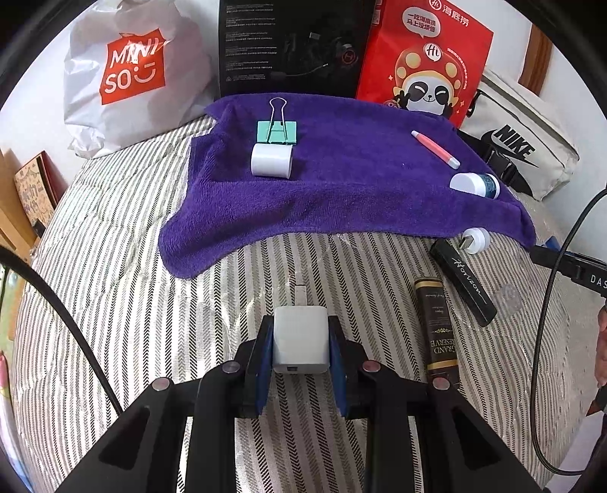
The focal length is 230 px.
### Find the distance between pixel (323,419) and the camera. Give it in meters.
I'd estimate 0.100m.

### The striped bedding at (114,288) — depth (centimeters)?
Depth: 12.7cm.

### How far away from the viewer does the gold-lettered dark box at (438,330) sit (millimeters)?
Maybe 122mm.

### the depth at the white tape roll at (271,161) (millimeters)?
172mm.

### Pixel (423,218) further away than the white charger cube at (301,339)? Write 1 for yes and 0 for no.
1

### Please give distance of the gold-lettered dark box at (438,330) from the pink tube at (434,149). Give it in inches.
roughly 10.5in

